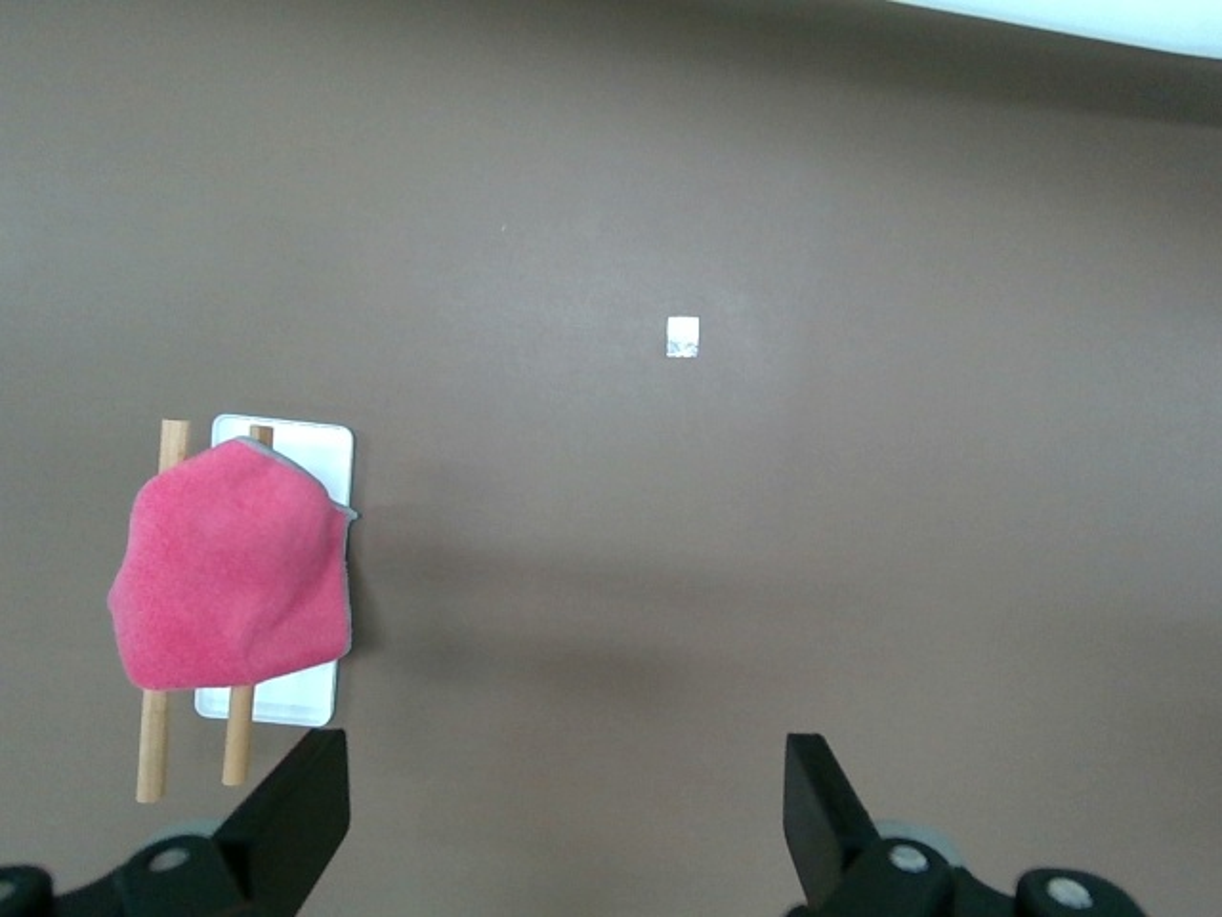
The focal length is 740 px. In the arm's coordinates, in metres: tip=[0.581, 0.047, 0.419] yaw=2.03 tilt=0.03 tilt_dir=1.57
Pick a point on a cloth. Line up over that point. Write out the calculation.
Cloth: at (233, 566)
Spot straight below the gripper: (589, 491)
Error right in the image ~ -0.220 m
Error up in the image ~ -0.024 m
Image right, in the arm's axes = (cos(yaw), sin(yaw)) = (cos(2.03), sin(2.03)) = (-0.443, 0.896)
Image up, in the arm's axes = (-sin(yaw), cos(yaw)) = (-0.896, -0.443)
Move = error right * image right + error up * image up = -0.220 * (-0.443, 0.896) + (-0.024) * (-0.896, -0.443) = (0.119, -0.186) m
Goal = tip + move = (0.581, 0.047) + (0.119, -0.186) = (0.700, -0.139) m
Length of the move = sqrt(0.119**2 + (-0.186)**2) = 0.221 m
Lined up to begin with (within 0.02 m)? 0.221 >= 0.02, so no
